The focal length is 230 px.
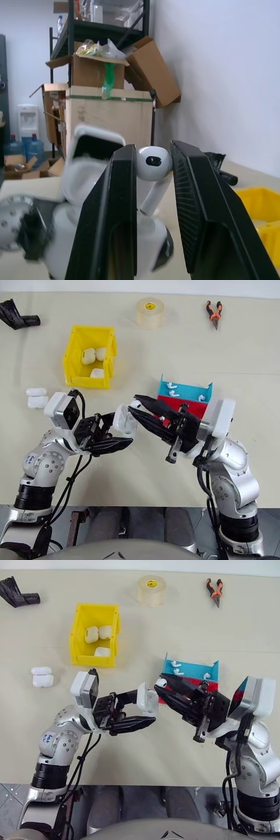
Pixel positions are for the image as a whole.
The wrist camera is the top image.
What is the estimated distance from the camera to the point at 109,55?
1005mm

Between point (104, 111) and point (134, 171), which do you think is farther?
point (104, 111)

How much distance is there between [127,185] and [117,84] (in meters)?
1.018

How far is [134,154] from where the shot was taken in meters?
0.087

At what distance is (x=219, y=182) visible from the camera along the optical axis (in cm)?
6.8

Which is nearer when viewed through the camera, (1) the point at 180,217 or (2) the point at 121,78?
(1) the point at 180,217

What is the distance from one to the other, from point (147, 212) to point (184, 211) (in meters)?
0.058

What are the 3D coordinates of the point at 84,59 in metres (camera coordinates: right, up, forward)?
(-0.236, 0.342, 0.978)

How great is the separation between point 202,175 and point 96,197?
1.27 inches

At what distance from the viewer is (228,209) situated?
6.2 cm

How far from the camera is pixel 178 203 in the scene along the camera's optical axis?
80 mm

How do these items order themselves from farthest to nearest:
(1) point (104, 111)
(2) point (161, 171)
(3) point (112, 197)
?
(1) point (104, 111)
(2) point (161, 171)
(3) point (112, 197)

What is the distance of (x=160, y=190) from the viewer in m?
0.109

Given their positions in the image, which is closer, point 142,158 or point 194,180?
point 194,180

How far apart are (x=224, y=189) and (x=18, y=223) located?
23.6 centimetres

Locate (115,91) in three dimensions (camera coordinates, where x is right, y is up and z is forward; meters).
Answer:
(-0.107, 0.216, 1.030)

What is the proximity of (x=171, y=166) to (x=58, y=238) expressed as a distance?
0.098 meters

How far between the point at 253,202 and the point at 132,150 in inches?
17.85

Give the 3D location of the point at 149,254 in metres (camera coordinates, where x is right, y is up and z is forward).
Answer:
(0.005, -0.061, 0.122)

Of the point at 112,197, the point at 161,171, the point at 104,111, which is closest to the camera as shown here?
the point at 112,197

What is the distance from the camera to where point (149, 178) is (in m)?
0.096

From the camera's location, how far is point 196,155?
0.079 m

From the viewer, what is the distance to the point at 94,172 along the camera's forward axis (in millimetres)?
165
